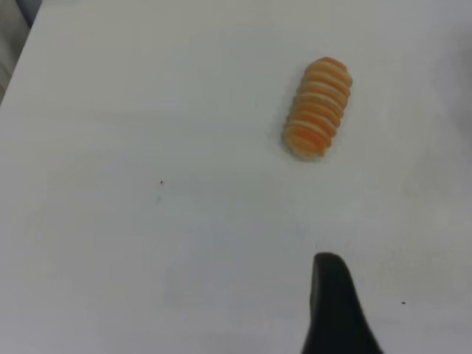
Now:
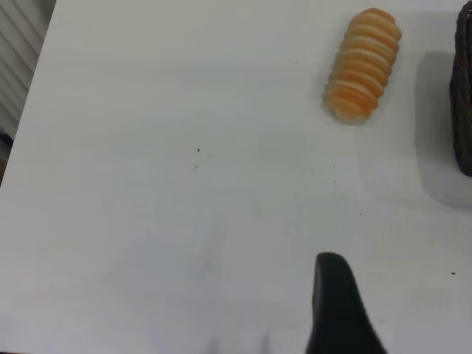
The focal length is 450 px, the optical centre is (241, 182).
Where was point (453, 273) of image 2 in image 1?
[403, 302]
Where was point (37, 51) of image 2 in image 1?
[4, 88]
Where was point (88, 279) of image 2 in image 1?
[43, 309]
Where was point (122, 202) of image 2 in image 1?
[82, 231]
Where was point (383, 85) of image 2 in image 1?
[335, 126]
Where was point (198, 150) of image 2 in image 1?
[161, 181]
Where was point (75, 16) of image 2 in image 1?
[44, 53]
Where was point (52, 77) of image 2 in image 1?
[18, 108]
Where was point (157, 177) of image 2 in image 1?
[119, 207]
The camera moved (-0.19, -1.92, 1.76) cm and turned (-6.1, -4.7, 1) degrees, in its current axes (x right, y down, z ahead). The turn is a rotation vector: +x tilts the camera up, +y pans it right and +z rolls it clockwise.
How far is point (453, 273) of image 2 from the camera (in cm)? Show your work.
Match in image 1: (403, 302)
Lens distortion: small
Without the rotation = (403, 302) rotated by (6.1, 4.7, -1) degrees = (444, 252)
Parallax in y = 252 - 273 = -21 px
Pixels from centre = 252 - 182 = 70 px
Depth = (focal length · move down - pixels from centre · move ahead) / parallax = (450 · (-1.92) - 70 · 1.76) / (-21) = (-864 - 123.2) / (-21) = -987.2 / (-21) = 47.0 cm
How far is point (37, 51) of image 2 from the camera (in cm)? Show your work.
Match in image 1: (4, 88)
Lens distortion: small
Without the rotation = (4, 88) rotated by (6.1, 4.7, -1) degrees = (42, 45)
Parallax in y = 45 - 51 = -6 px, too small to triangulate
Estimated depth ≈ 78.4 cm
